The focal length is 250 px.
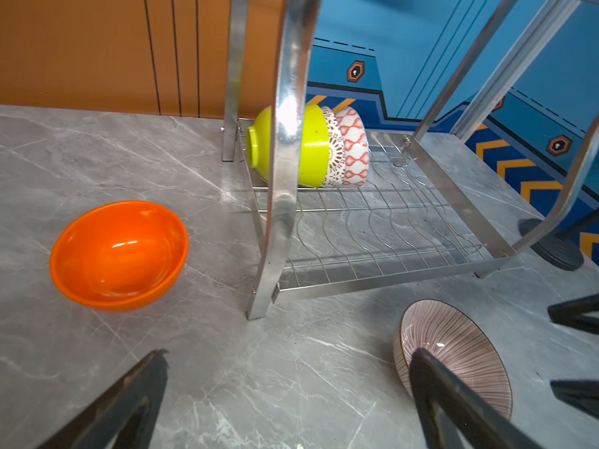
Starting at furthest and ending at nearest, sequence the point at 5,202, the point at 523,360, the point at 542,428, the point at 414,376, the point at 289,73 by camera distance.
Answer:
the point at 523,360 → the point at 542,428 → the point at 5,202 → the point at 289,73 → the point at 414,376

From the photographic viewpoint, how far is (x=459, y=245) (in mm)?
465

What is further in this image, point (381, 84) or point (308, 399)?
point (381, 84)

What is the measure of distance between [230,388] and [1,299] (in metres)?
0.23

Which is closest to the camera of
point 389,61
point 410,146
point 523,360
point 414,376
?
point 414,376

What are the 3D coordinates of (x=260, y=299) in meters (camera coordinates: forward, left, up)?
(0.249, 0.039, -0.069)

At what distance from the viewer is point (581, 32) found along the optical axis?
584mm

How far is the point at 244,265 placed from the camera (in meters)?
0.32

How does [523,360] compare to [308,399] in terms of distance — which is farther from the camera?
[523,360]

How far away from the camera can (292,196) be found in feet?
0.58

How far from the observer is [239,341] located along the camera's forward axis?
0.872 feet

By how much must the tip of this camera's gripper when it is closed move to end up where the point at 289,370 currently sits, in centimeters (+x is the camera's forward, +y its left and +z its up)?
(16.7, 0.8, -9.2)

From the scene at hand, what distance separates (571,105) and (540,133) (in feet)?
0.24

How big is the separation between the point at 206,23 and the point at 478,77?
2.368 ft

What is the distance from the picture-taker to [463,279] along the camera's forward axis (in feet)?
1.36

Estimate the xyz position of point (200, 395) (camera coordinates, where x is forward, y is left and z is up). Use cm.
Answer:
(22.9, 9.1, -14.6)

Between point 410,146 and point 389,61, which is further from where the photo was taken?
point 389,61

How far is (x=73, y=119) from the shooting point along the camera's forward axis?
39.1cm

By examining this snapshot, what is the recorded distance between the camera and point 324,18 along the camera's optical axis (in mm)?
468

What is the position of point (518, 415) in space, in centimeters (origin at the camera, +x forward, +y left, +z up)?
(30.4, -25.3, -20.7)

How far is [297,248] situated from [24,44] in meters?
0.49

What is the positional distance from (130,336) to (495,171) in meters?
0.95

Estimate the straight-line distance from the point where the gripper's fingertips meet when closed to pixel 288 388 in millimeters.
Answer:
188

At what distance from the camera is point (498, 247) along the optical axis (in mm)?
397

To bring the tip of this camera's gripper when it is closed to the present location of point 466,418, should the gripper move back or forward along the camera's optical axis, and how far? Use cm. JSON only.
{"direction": "back", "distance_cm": 2.4}

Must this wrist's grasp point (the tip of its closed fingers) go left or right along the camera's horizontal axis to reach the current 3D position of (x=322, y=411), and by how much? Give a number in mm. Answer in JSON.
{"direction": "right", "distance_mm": 26}

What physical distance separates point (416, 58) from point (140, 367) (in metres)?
0.74
